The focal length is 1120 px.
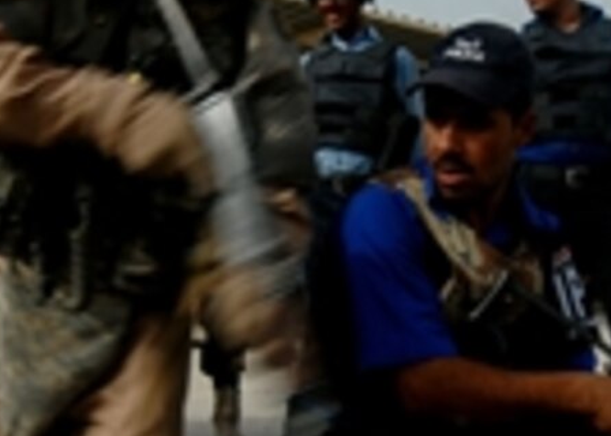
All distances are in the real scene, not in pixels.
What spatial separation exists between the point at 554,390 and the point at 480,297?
0.82ft

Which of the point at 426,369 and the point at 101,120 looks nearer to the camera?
the point at 101,120

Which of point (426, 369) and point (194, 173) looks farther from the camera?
point (426, 369)

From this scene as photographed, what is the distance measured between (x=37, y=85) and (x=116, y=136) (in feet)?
0.52

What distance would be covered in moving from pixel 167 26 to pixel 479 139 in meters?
0.68

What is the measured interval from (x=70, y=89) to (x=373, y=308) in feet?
2.34

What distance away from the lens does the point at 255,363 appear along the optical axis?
1.72m

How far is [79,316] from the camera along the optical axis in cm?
194

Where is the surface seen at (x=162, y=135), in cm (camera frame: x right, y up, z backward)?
(-22, 12, -170)

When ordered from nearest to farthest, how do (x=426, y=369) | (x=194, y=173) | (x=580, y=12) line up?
(x=194, y=173), (x=426, y=369), (x=580, y=12)

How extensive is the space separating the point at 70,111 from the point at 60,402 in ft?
1.75

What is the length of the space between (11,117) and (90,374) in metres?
0.48

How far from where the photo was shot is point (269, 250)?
66.9 inches

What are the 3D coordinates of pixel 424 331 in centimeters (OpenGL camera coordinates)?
(22, -21, -209)

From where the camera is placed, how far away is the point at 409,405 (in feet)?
6.94

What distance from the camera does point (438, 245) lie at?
7.28ft

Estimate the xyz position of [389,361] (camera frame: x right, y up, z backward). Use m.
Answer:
(0.16, -0.27, -2.09)

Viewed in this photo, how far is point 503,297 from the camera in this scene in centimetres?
226

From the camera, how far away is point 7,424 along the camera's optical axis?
1967mm

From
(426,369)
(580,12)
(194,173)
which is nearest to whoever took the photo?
(194,173)

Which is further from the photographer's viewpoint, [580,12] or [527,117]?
[580,12]

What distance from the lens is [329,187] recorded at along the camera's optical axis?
4233 millimetres

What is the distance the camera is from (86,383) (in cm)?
195
